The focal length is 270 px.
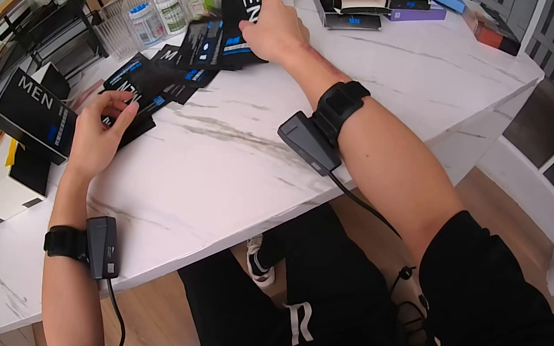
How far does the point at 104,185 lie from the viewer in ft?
1.04

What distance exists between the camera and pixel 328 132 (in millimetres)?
270

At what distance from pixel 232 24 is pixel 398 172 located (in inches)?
12.39

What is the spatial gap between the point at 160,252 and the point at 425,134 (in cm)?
35.4

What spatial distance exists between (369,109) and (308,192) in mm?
109

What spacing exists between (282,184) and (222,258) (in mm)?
378

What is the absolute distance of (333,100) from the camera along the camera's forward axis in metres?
0.26

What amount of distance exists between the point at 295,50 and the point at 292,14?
3.01 inches

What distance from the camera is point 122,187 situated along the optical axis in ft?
1.02

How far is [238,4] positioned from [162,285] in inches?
42.58

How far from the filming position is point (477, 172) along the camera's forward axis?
106.0cm

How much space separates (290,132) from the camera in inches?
10.79

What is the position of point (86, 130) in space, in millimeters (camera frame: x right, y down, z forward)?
(-235, -58, 272)

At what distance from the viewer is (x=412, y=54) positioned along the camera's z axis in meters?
0.39

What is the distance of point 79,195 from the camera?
251 millimetres

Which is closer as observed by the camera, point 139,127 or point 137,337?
point 139,127

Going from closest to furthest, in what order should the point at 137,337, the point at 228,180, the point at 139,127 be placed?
the point at 228,180
the point at 139,127
the point at 137,337

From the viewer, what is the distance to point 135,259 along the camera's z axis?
0.27 m

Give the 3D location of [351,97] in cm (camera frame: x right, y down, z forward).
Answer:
(7.4, -7.5, 25.2)

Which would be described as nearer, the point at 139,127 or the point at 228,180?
the point at 228,180

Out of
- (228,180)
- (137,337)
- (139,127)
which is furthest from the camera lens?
(137,337)

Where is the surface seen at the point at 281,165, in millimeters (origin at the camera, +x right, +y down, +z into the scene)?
(5, -9, 308)
